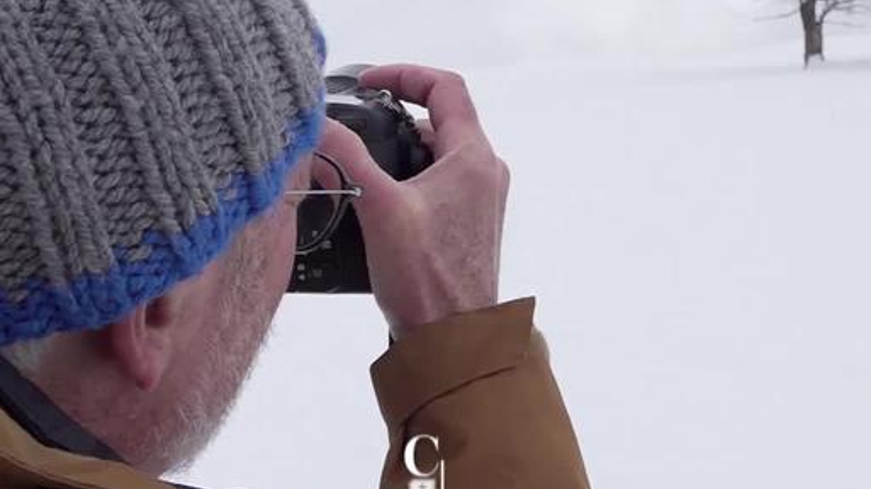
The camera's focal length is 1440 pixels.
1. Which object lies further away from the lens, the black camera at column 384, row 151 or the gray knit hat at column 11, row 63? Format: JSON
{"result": "black camera"}
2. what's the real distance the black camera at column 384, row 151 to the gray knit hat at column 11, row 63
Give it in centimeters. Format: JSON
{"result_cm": 26.1}
